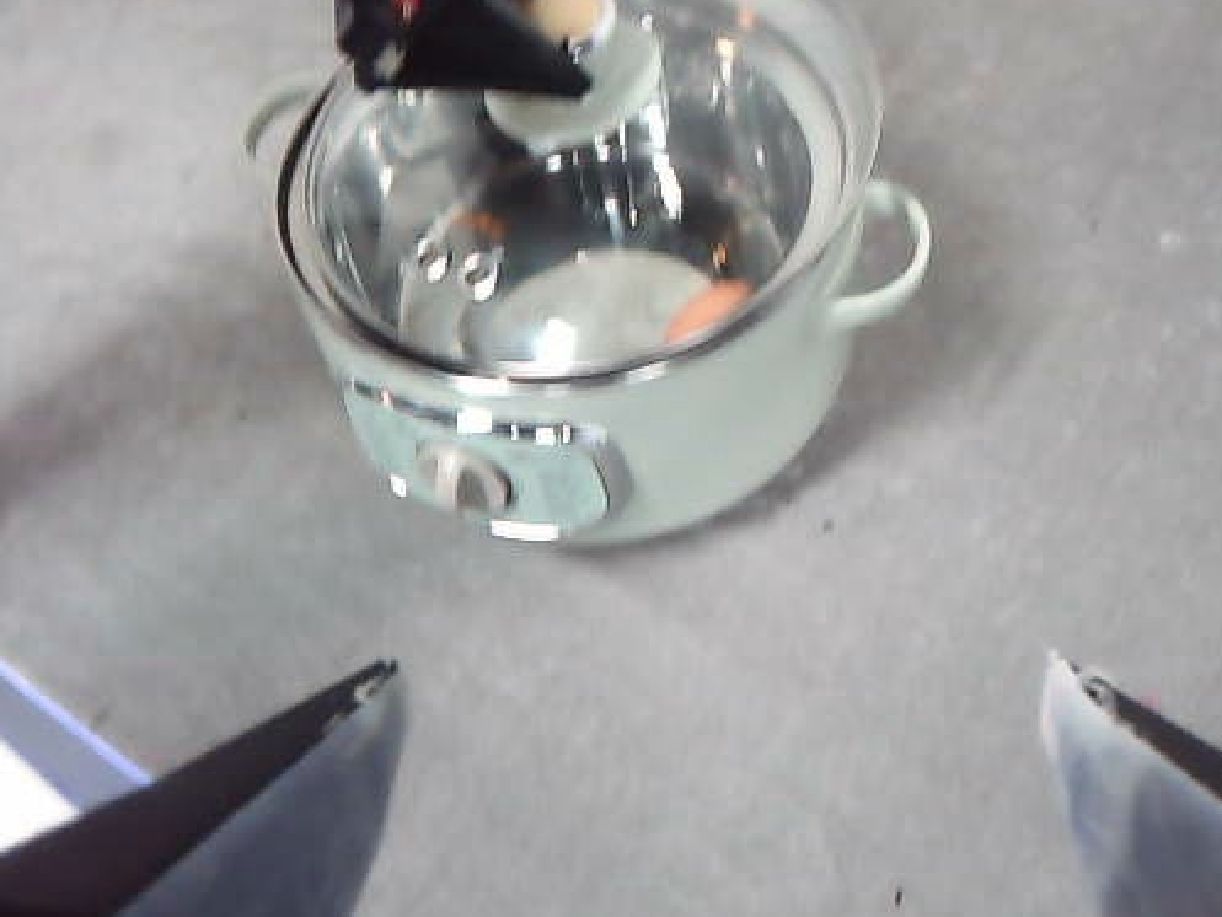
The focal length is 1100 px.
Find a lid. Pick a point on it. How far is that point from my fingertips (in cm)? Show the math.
Where the fingertips would meet: pixel (746, 689), depth ≈ 13.4 cm
Lid: pixel (507, 234), depth ≈ 56.5 cm
Forward = object depth - fingertip depth = 56.5 - 13.4 = 43.1 cm
Right of the fingertips ≈ -12.2 cm
Down from the fingertips ≈ -14.9 cm
Total distance = sqrt(forward^2 + right^2 + down^2) = sqrt(43.1^2 + (-12.2)^2 + (-14.9)^2) = 47.2 cm
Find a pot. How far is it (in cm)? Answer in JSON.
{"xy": [583, 308], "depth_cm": 56.7}
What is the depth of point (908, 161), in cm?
63.8
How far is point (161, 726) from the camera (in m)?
0.48
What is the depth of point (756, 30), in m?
0.49
